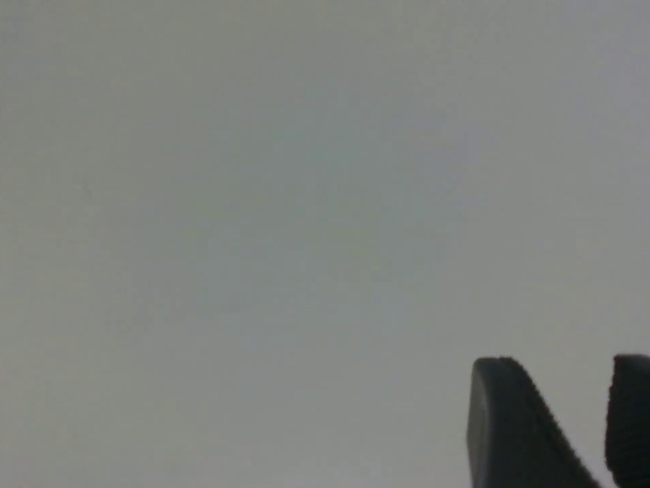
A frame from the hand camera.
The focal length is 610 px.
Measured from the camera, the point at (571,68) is three hundred ninety-nine millimetres away.
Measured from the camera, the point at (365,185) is three hundred ninety-seven millimetres away.
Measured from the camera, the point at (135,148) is three hundred ninety millimetres away.
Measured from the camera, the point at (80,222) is three hundred ninety-one millimetres away.
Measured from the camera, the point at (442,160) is three hundred ninety-eight millimetres away.
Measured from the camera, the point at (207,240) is three hundred ninety-five millimetres away.
